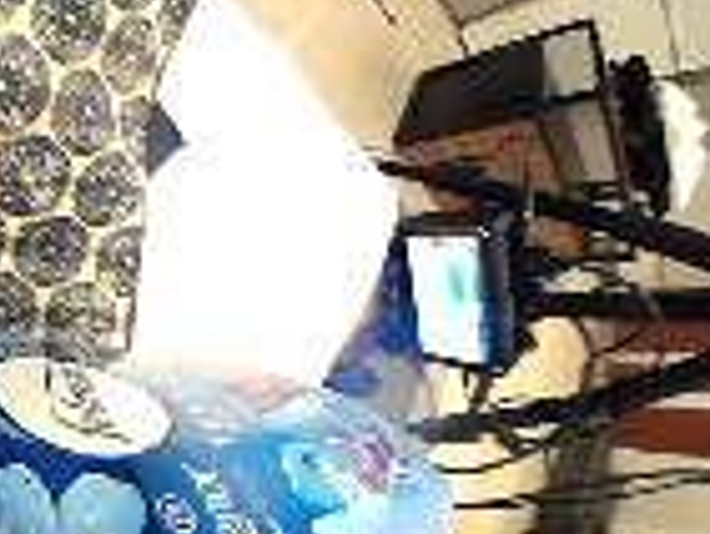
The camera is separated from the point at (x=490, y=68) by 114.9 cm.
The point at (x=395, y=239) lies at roughly 34.2 cm from the camera.
From where the picture was taken, the point at (x=566, y=209) is about 32.7 cm away.
